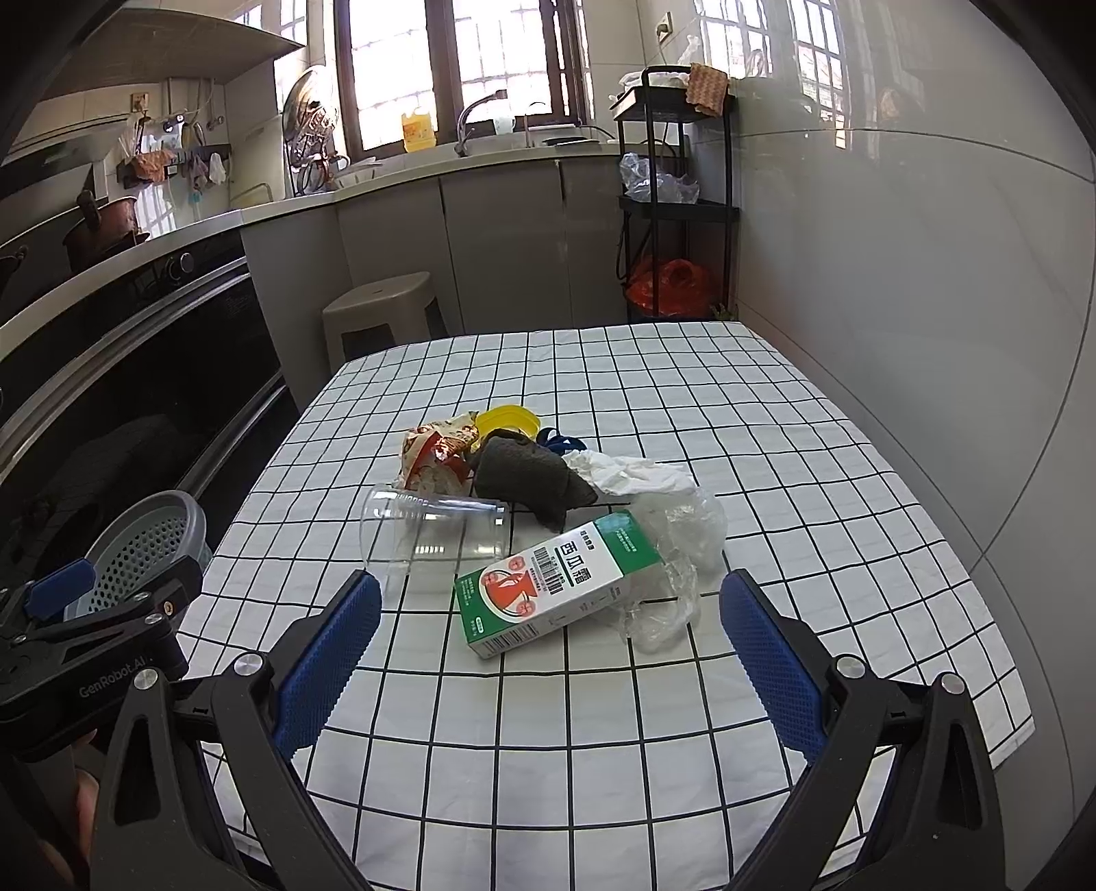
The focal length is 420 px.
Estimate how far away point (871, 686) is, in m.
0.054
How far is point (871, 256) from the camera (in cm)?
39.1
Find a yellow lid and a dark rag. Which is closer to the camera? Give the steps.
Yellow lid: pixel (519, 419), depth ≈ 42.4 cm
Dark rag: pixel (515, 468), depth ≈ 28.9 cm
Compare the depths: 28.9 < 42.4
Closer: dark rag
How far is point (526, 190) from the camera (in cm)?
101.7
